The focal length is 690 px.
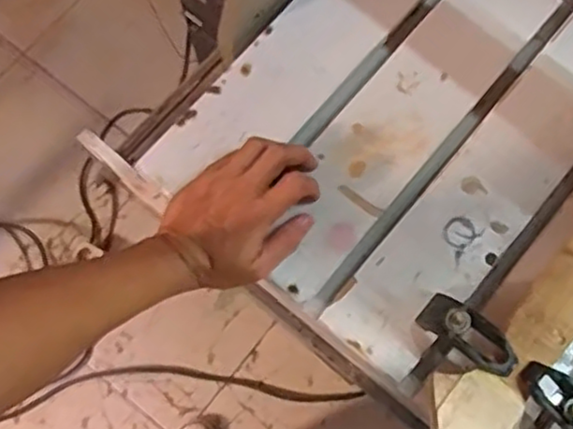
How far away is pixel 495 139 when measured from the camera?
1.987ft

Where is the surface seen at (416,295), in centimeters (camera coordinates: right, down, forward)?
(11.1, 6.9, 57.9)

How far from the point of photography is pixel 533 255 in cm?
58.6

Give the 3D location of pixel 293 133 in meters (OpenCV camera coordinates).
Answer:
(0.008, -0.073, 0.633)

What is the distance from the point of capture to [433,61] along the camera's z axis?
2.078ft

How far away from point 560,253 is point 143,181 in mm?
371

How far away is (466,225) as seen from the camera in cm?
59.3

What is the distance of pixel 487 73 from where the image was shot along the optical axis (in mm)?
635

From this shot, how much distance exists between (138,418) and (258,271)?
34.23 inches

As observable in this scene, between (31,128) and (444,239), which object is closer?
(444,239)

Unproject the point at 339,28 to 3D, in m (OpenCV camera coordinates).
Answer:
(0.051, -0.174, 0.651)

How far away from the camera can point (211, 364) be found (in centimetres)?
135.4

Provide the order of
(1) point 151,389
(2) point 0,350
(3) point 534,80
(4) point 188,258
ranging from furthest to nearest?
(1) point 151,389, (3) point 534,80, (4) point 188,258, (2) point 0,350

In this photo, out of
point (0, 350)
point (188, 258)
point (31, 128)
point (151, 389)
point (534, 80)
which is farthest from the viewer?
point (31, 128)

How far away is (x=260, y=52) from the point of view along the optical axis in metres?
0.648

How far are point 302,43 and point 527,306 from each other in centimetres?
31.2

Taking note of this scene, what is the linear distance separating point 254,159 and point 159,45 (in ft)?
3.385

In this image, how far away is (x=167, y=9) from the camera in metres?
1.542

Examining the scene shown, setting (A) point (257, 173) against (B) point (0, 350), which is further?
(A) point (257, 173)

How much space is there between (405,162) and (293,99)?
0.118m

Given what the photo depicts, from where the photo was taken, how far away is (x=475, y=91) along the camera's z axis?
630 millimetres

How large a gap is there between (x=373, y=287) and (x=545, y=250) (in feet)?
0.503

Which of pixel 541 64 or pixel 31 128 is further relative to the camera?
pixel 31 128
